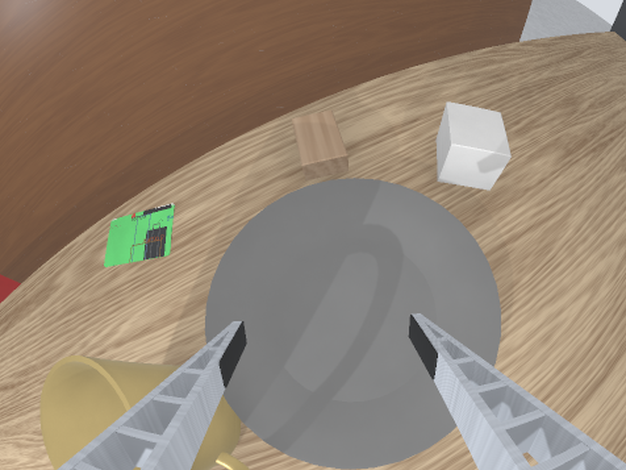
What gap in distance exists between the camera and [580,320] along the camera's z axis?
16.6 cm

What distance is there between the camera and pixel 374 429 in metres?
0.157

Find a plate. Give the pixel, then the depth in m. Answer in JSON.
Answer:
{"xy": [349, 319], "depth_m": 0.196}

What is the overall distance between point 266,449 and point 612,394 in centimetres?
29.1

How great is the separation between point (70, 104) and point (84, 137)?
8.2cm

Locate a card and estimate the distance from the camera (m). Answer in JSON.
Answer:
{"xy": [140, 236], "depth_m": 0.253}

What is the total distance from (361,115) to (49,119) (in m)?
0.547

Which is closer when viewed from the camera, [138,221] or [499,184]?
[499,184]

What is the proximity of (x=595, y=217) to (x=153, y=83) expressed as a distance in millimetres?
673

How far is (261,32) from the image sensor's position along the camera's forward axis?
459 millimetres

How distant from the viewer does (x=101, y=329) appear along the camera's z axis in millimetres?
220

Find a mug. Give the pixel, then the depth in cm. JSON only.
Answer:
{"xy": [96, 406], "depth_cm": 13.1}

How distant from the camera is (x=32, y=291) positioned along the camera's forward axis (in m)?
0.251

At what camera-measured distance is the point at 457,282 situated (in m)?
0.188

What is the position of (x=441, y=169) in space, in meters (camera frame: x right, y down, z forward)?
(0.104, -0.054, 0.222)

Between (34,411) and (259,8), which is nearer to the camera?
(34,411)

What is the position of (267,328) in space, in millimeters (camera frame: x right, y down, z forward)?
(-32, 66, 200)

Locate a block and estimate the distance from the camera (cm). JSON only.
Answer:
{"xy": [320, 145], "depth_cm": 23.6}

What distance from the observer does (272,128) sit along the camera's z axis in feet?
0.932

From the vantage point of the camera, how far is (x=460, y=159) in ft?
0.661
